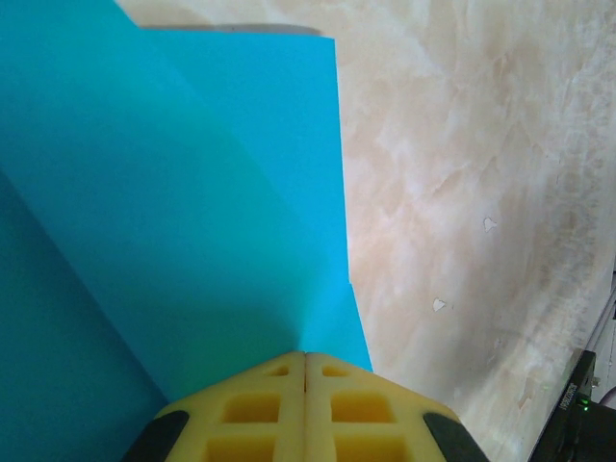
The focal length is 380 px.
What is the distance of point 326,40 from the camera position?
8.5 centimetres

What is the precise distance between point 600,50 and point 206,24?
1.111 ft

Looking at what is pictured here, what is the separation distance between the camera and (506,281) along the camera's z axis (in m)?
0.202

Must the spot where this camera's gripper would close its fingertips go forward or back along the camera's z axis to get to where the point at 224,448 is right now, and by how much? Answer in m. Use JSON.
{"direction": "back", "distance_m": 0.034}

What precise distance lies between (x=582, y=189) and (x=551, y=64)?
0.145 m

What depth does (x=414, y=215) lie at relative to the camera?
12.6 centimetres

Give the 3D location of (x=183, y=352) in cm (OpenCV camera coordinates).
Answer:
(-2.2, 2.2, 7.1)

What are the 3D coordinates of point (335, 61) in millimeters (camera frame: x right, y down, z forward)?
(8, -40, 88)

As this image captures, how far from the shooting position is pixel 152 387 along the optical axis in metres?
0.068

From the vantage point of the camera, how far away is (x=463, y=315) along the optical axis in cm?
16.7

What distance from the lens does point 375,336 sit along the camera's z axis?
12.0 centimetres

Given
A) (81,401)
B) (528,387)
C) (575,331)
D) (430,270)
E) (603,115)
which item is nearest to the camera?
(81,401)

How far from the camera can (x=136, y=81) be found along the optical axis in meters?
0.059

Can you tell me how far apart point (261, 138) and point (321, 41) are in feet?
0.090

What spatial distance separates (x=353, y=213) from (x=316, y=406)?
0.053 metres

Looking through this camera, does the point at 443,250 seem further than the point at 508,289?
No

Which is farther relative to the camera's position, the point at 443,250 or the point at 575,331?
the point at 575,331

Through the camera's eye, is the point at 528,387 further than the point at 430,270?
Yes

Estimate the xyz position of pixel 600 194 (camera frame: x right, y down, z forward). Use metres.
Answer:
(0.290, -0.038, 0.363)

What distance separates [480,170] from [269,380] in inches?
5.09

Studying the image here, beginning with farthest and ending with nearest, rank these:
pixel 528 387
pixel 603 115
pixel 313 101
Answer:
1. pixel 603 115
2. pixel 528 387
3. pixel 313 101

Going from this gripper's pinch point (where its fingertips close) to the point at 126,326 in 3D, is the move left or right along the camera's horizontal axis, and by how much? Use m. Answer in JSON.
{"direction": "left", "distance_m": 0.030}

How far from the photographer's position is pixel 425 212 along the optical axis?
0.430 ft

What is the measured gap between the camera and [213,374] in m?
0.076

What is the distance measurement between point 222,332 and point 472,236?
0.124 m

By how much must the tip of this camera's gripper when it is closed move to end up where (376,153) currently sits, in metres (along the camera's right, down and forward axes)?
(0.021, -0.057, 0.014)

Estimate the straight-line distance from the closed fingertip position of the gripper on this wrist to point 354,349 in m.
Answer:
0.020
